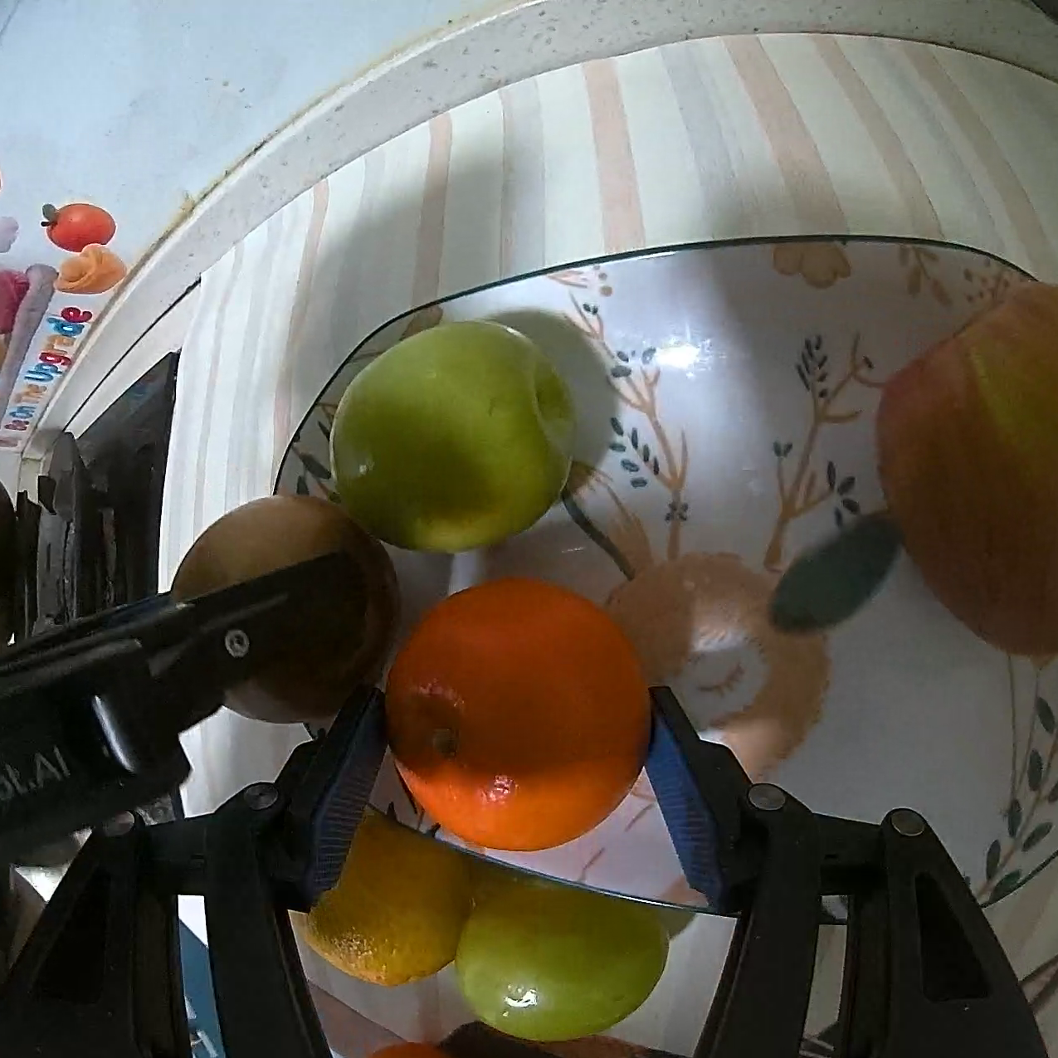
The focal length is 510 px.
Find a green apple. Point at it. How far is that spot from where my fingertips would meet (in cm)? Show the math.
Where the fingertips would meet: at (514, 705), depth ≈ 12.9 cm
Green apple: at (451, 436), depth ≈ 10.0 cm
Ahead = object depth − fingertip depth = 10.0 − 12.9 = -2.9 cm
Right of the fingertips ≈ -1.3 cm
Down from the fingertips ≈ -6.2 cm
Straight-line distance = √(ahead² + right² + down²) = √((-2.9)² + (-1.3)² + (-6.2)²) = 7.0 cm
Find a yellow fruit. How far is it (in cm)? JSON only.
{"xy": [391, 919], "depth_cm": 11.7}
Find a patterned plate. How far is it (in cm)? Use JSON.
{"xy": [723, 372], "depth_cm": 11.6}
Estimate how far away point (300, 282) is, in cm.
21.7
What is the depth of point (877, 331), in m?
0.090
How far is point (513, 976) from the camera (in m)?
0.098
